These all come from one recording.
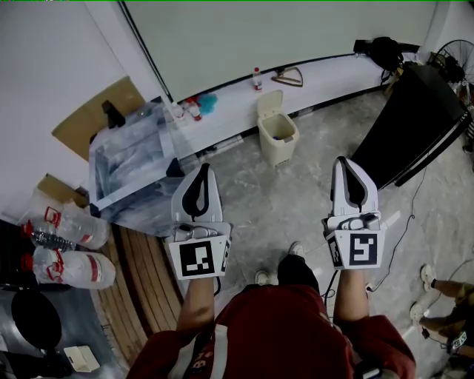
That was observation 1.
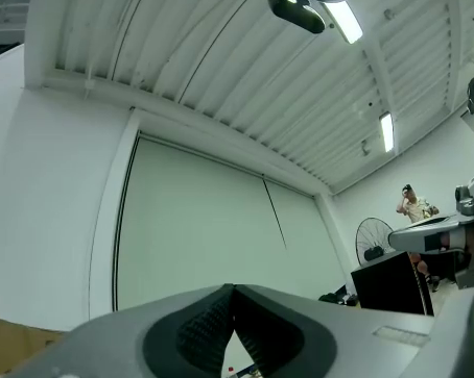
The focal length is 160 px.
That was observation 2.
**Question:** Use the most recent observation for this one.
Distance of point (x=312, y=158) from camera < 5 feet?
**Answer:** no

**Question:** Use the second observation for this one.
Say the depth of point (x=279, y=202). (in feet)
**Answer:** ~7.3 feet

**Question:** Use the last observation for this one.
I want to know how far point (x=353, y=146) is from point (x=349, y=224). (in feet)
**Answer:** ~5.9 feet

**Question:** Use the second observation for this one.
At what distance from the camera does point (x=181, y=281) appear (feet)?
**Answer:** ~2.9 feet

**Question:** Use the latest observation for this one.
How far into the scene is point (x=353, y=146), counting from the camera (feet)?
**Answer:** ~8.4 feet

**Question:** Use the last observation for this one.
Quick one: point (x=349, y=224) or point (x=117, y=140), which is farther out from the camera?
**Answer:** point (x=349, y=224)

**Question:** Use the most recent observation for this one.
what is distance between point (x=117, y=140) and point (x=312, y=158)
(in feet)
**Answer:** ~9.2 feet

